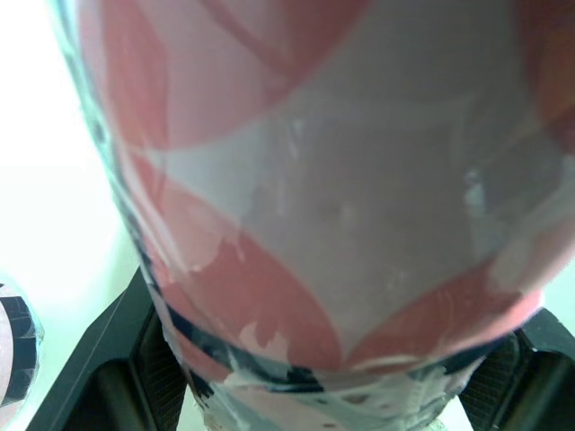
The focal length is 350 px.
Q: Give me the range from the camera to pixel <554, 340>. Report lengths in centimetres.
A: 6.0 centimetres
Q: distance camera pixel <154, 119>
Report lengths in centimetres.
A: 5.3 centimetres
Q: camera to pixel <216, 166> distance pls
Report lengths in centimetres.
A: 5.2 centimetres
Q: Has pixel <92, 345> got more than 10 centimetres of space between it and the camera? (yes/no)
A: no
